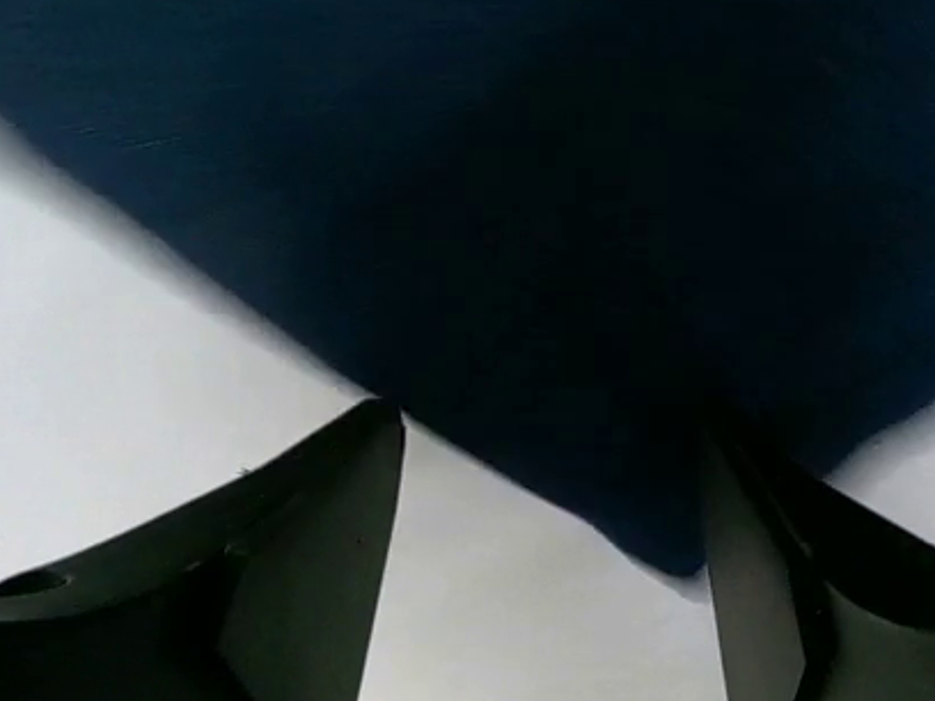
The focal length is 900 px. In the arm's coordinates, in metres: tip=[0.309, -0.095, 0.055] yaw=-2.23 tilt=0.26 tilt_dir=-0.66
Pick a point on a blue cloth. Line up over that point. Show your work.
Blue cloth: pixel (596, 97)
Where the gripper would land: (549, 333)
Gap right in the picture ~ 0.008 m
Gap up in the picture ~ 0.047 m
Picture right, in the arm's axes = (cos(yaw), sin(yaw)) = (cos(-2.23), sin(-2.23)) = (-0.612, -0.790)
Picture up, in the arm's axes = (-sin(yaw), cos(yaw)) = (0.790, -0.612)
Move = gap right * picture right + gap up * picture up = 0.008 * (-0.612, -0.790) + 0.047 * (0.790, -0.612) = (0.032, -0.035) m
Target = tip + move = (0.309, -0.095) + (0.032, -0.035) = (0.341, -0.130) m
Length of the move = sqrt(0.032**2 + (-0.035)**2) = 0.047 m
Lined up before the move (within 0.02 m)? 0.047 >= 0.02, so no
